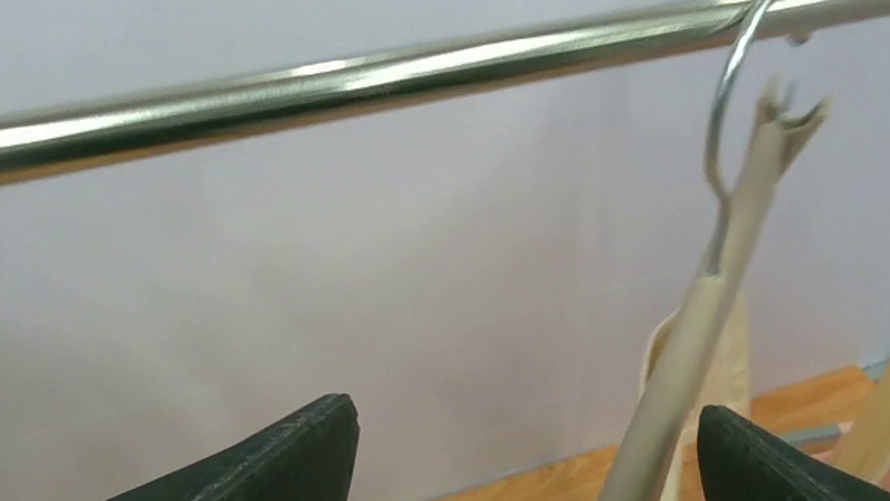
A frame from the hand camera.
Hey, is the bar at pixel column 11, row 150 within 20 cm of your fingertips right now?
yep
